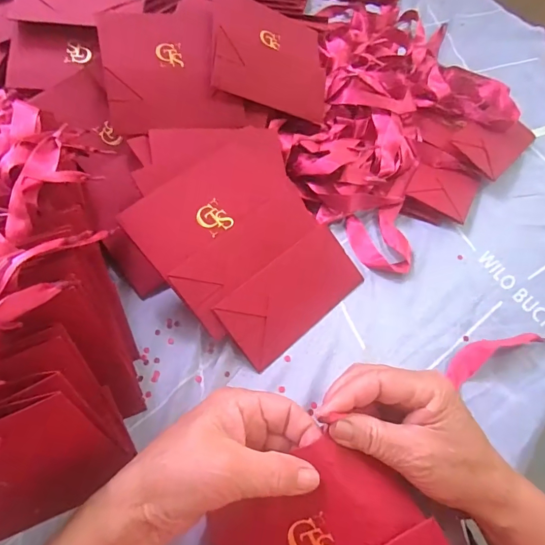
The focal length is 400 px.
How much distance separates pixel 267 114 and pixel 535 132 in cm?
36.8

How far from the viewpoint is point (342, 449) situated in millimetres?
244

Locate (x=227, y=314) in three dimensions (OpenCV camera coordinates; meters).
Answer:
(-0.038, 0.035, 0.342)

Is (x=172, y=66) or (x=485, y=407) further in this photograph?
(x=172, y=66)

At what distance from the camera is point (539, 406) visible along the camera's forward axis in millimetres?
330

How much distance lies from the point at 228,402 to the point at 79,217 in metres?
0.249

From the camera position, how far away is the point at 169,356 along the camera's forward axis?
35.4 centimetres

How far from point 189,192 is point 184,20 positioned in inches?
9.29

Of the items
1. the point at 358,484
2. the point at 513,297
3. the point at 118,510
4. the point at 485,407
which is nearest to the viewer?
the point at 118,510

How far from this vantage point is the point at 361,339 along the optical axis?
0.366 metres

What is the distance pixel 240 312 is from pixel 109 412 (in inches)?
4.93

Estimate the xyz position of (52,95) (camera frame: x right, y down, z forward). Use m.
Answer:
(-0.231, -0.186, 0.423)

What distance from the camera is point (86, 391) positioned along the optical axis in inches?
10.03

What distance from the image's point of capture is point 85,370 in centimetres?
25.3

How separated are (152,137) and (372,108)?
0.261 metres

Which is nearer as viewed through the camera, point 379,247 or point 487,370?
point 487,370

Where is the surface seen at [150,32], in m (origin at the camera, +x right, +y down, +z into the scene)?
(-0.137, -0.270, 0.449)

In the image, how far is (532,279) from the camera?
398 mm

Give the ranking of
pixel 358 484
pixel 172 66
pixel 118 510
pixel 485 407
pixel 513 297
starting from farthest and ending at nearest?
pixel 172 66, pixel 513 297, pixel 485 407, pixel 358 484, pixel 118 510

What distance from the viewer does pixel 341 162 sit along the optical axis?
432mm

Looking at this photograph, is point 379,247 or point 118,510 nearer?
point 118,510

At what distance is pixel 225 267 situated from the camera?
13.91 inches

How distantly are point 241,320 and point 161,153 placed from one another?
0.617ft
